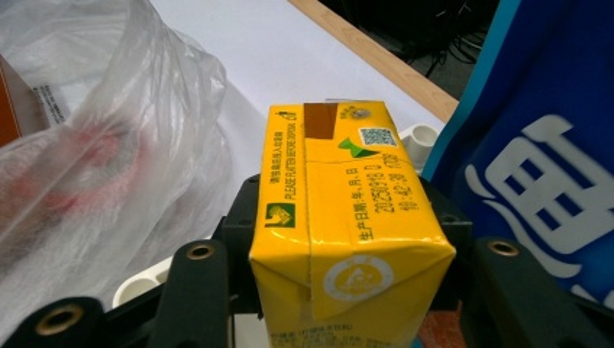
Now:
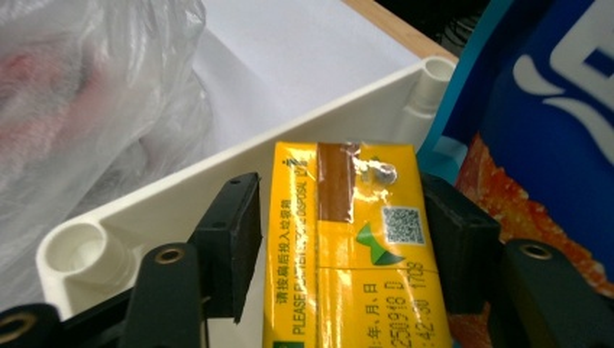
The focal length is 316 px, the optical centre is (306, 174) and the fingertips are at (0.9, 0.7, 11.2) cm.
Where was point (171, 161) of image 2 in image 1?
[198, 209]
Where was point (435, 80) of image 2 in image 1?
[421, 145]
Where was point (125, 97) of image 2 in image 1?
[168, 170]
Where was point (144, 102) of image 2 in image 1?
[181, 170]
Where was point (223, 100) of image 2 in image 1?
[240, 146]
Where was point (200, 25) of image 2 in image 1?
[222, 89]
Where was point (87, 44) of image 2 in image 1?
[143, 134]
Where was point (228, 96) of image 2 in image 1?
[244, 142]
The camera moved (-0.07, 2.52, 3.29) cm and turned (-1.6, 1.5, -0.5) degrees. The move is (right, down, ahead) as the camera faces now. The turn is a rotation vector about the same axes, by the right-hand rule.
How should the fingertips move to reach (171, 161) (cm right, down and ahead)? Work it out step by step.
Same point in image 1: (198, 209)
Lens distortion: small
Without the rotation = (198, 209) rotated by (1.6, -1.5, 0.5) degrees = (189, 199)
Disparity in y = 199 - 161 = 38 px
Pixels from centre = 199 - 174 = 25 px
Depth = (focal length × move down - pixels from centre × move ahead) / disparity = (316 × 2.52 - 25 × 3.29) / 38 = (796.32 - 82.25) / 38 = 714.07 / 38 = 18.8 cm
Right of the camera = (x - centre x) × depth / focal length = (171 - 306) × 18.8 / 316 = -8.0 cm
Down from the camera = (y - centre y) × depth / focal length = (161 - 174) × 18.8 / 316 = -0.8 cm
From the fingertips = (right, down, depth) - fingertips = (-8.0, -0.8, 18.8) - (0.9, 0.7, 11.2) = (-8.9, -1.5, 7.6) cm
Between the fingers? no
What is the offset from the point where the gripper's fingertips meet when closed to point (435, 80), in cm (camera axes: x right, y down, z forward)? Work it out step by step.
Same point in image 1: (421, 145)
Lens distortion: small
Without the rotation = (421, 145) rotated by (1.6, -1.5, 0.5) degrees = (412, 137)
Disparity in y = 137 - 80 = 57 px
Pixels from centre = 137 - 174 = -37 px
Depth = (focal length × move down - pixels from centre × move ahead) / disparity = (316 × 2.52 - (-37) × 3.29) / 57 = (796.32 - (-121.73)) / 57 = 918.05 / 57 = 16.1 cm
Right of the camera = (x - centre x) × depth / focal length = (435 - 306) × 16.1 / 316 = 6.6 cm
Down from the camera = (y - centre y) × depth / focal length = (80 - 174) × 16.1 / 316 = -4.8 cm
From the fingertips = (right, down, depth) - fingertips = (6.6, -4.8, 16.1) - (0.9, 0.7, 11.2) = (5.7, -5.5, 4.9) cm
Between the fingers? no
